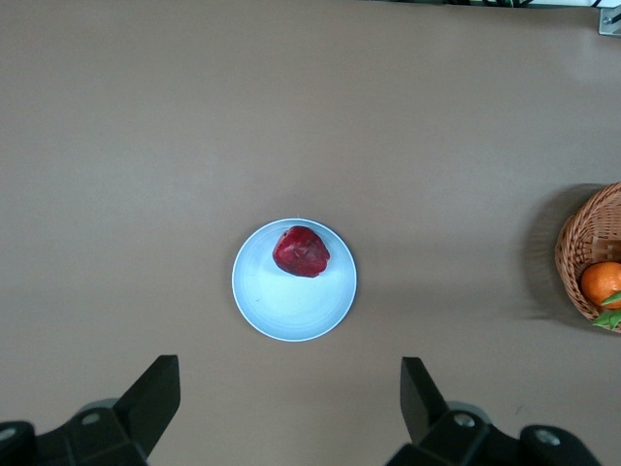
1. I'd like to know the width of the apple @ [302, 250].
approximately 83 mm
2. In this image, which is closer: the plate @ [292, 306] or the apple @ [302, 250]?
the apple
